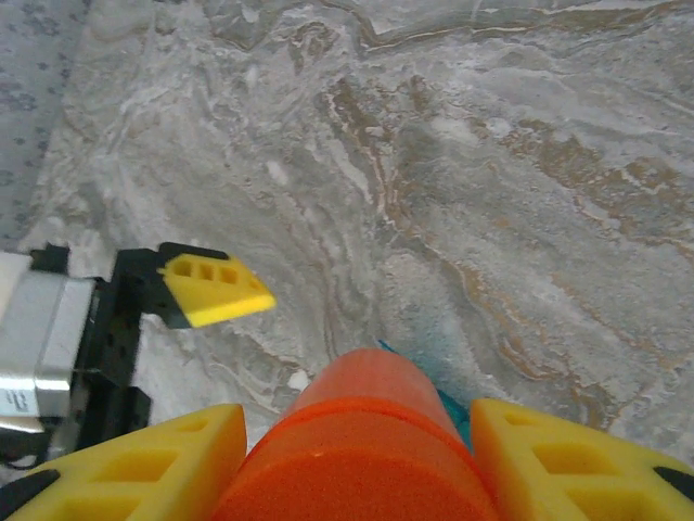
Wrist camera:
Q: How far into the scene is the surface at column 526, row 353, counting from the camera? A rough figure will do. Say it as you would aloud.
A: two hundred fifty-four millimetres
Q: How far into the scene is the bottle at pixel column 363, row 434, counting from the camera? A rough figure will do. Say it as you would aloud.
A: seventy-one millimetres
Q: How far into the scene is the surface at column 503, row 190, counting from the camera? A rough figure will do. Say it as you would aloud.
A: two hundred seventy-five millimetres
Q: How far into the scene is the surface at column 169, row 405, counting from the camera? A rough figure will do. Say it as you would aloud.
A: three hundred ninety-nine millimetres
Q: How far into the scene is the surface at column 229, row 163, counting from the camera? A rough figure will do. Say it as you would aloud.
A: four hundred seven millimetres
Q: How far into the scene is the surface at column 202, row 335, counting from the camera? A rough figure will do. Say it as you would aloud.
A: three hundred ninety-one millimetres
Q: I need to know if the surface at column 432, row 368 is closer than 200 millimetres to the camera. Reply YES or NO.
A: NO
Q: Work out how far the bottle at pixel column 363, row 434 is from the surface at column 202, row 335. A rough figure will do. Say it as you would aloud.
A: three hundred fifty-one millimetres
